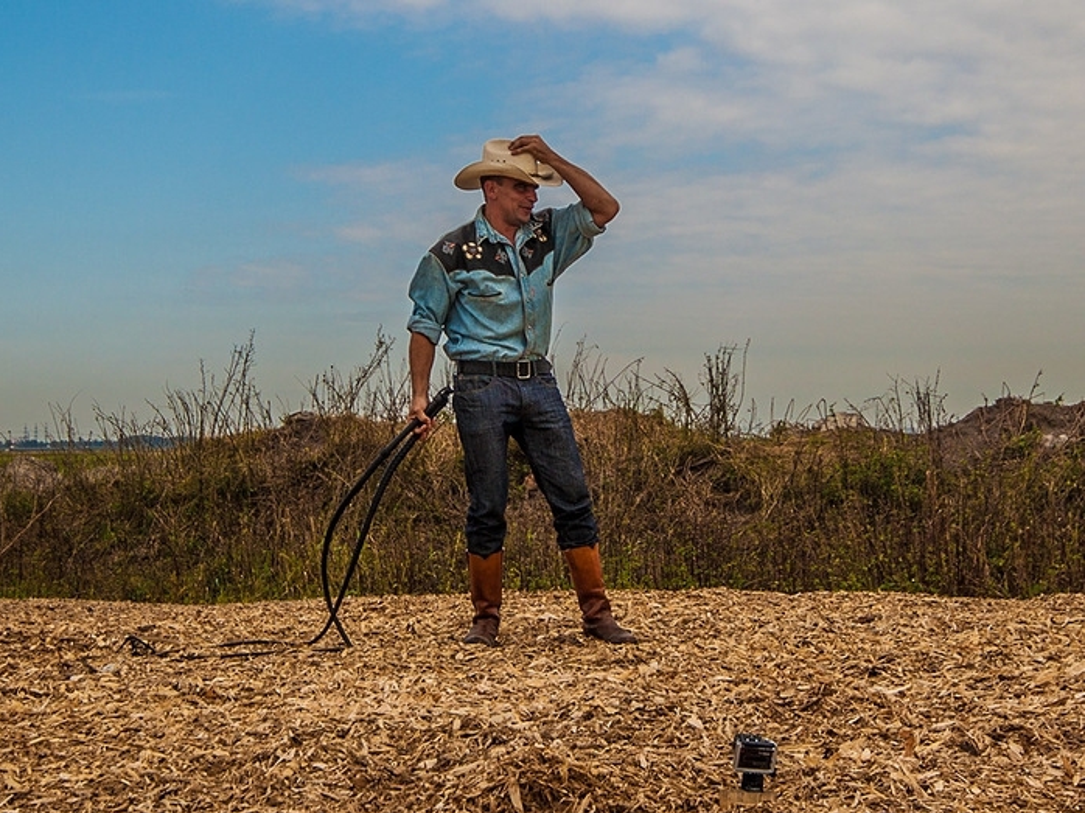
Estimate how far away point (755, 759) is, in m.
3.865
